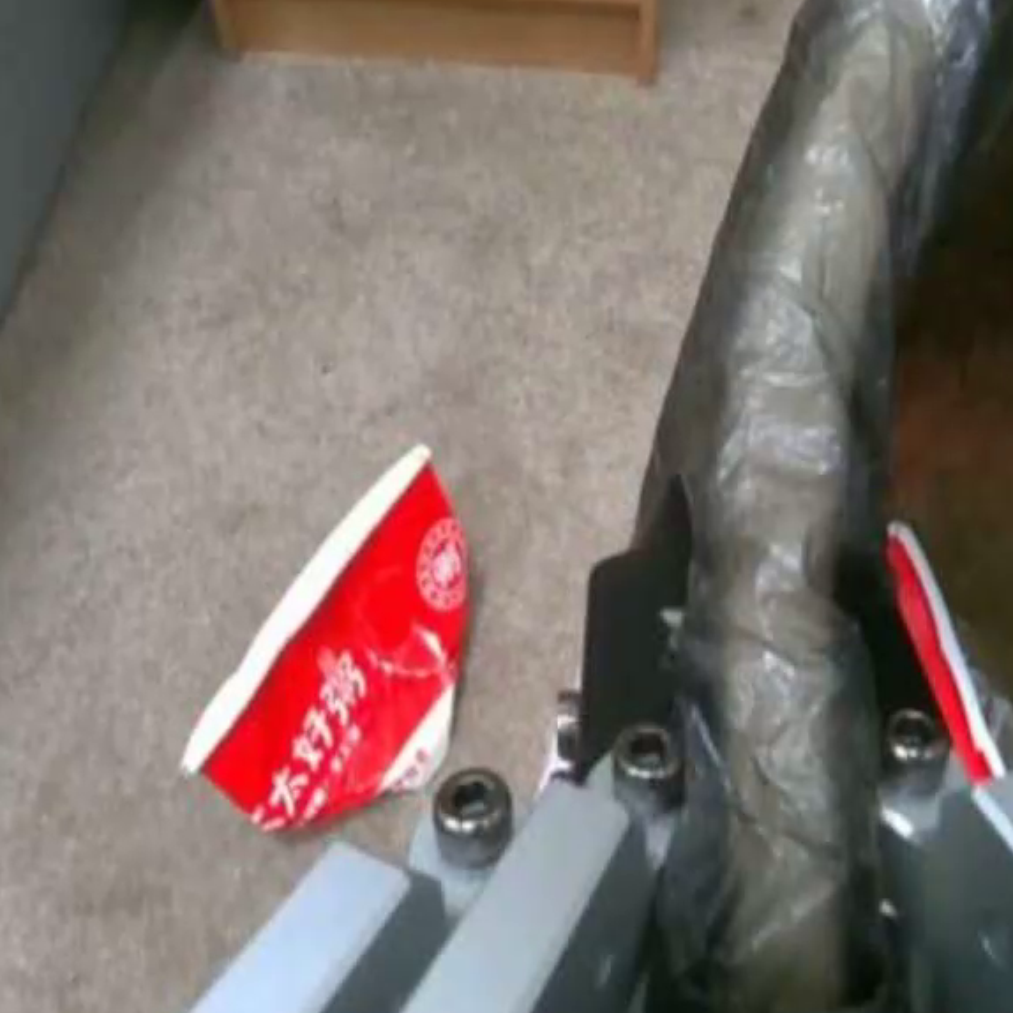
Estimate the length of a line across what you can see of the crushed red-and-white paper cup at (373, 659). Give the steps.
Real span: about 10.0 cm
Edge pixels: (282, 595), (450, 713)
Apparent span = sqrt((450 - 282)^2 + (713 - 595)^2) = 205 px
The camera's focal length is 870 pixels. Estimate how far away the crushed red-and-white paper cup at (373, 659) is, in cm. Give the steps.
Depth = focal length * real span / apparent span = 870 * 10.0 / 205 = 42.4 cm
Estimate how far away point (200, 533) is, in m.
0.539
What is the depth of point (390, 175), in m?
0.719
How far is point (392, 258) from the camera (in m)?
0.667
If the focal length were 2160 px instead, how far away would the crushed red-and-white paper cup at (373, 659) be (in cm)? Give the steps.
Depth = focal length * real span / apparent span = 2160 * 10.0 / 205 = 105.4 cm
